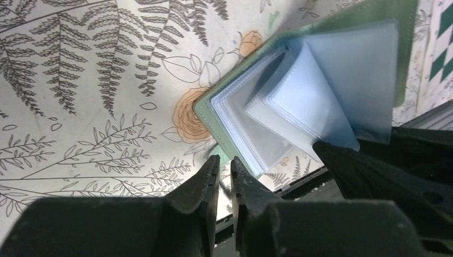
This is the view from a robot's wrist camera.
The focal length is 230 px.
<question>Is the gap between the gripper fingertips and the wallet at column 313, row 90 at most 200 millimetres, measured in a straight line? Return a boolean.</question>
<answer>true</answer>
<question>What lateral direction should the gripper take to approach the sage-green cover at column 372, row 10?</question>
<answer>right</answer>
